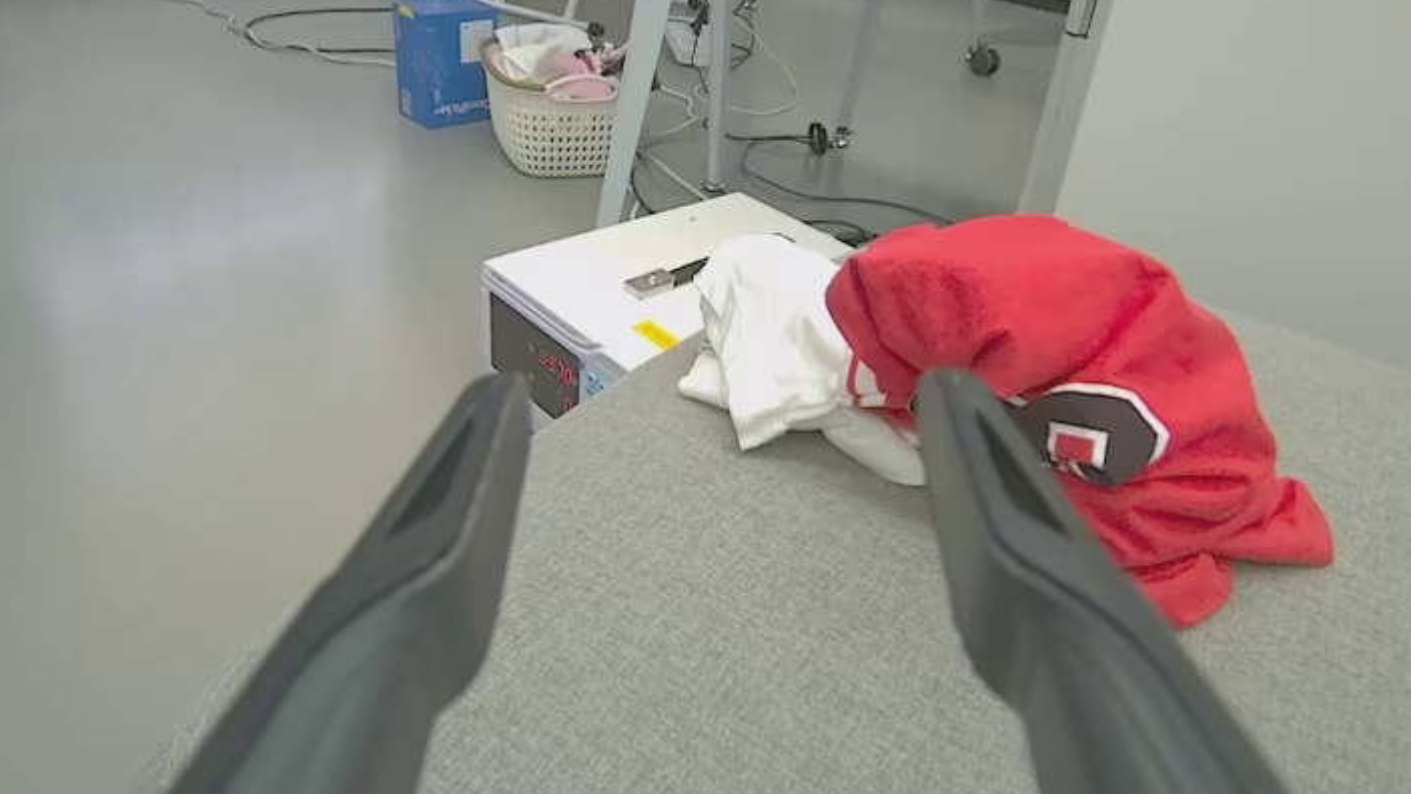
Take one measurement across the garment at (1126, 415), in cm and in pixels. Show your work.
True span ≈ 18.2 cm
Endpoints: (876, 243), (1330, 555)
Apparent span = √((1330 - 876)² + (555 - 243)²) = 551 px
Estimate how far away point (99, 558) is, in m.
0.816
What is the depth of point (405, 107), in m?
1.756
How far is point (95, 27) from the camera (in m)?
2.321
